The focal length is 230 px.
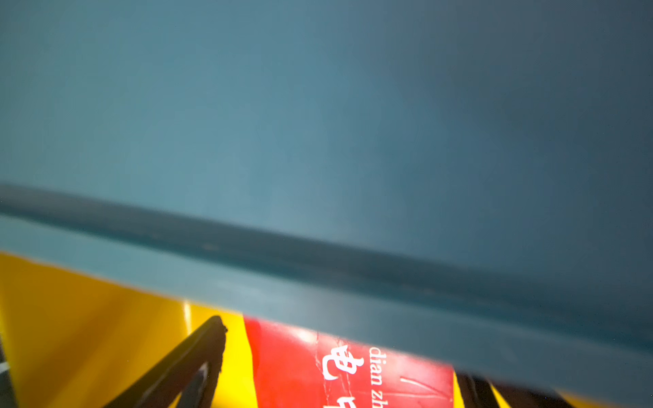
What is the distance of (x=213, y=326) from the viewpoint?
8.8cm

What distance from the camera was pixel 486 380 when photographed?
0.074 metres

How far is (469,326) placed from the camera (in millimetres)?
94

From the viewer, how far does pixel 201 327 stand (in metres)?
0.085
